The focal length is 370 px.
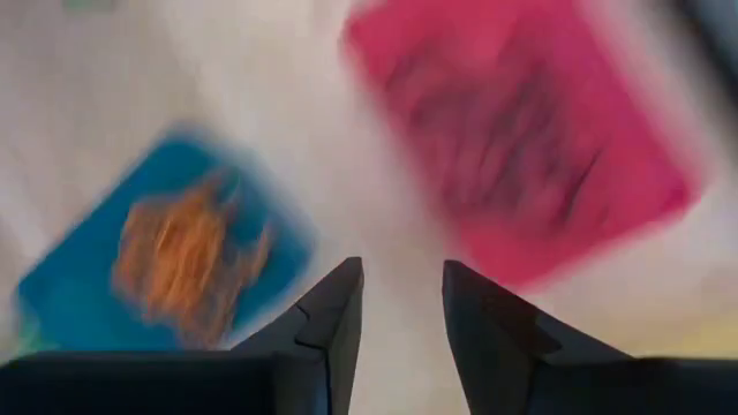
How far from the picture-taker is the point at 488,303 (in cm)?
7.7

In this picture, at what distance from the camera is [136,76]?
12.10 inches

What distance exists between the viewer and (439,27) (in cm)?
26.3

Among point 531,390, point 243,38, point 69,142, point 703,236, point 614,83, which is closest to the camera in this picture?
point 531,390

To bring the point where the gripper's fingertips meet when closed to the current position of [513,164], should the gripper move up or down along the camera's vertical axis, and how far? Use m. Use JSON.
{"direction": "up", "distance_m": 0.050}

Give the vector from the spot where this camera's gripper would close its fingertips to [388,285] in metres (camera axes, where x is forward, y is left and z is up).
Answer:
(0.172, -0.003, -0.039)

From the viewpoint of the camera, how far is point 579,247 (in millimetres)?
218

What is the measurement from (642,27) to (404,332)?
266 millimetres

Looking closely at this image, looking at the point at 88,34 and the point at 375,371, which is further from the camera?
the point at 88,34

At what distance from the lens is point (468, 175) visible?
0.877ft

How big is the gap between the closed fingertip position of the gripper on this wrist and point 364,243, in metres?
0.175

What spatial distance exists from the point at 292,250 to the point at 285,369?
26.1 centimetres

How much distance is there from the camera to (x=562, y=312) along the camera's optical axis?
0.262 meters

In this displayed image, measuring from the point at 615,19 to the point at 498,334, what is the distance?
271 millimetres

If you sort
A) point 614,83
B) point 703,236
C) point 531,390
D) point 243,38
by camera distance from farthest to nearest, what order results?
point 243,38 > point 703,236 > point 614,83 > point 531,390

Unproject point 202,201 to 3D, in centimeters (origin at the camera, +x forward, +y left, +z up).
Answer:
(28.7, 12.9, 0.6)

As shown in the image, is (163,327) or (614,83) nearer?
(614,83)

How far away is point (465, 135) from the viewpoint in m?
0.267

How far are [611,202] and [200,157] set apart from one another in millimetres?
285

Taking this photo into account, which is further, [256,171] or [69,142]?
[69,142]

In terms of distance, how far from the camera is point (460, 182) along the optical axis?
268mm

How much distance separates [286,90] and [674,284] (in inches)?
12.06

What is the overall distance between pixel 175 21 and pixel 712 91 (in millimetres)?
390

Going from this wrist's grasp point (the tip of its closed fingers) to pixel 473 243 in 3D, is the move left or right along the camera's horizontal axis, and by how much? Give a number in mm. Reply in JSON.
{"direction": "right", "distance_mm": 63}

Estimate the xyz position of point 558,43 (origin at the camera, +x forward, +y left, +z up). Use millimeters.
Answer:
(237, -120, 106)

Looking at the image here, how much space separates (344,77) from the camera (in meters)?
0.280

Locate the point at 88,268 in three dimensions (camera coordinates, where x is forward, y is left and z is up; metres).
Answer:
(0.293, 0.223, -0.047)
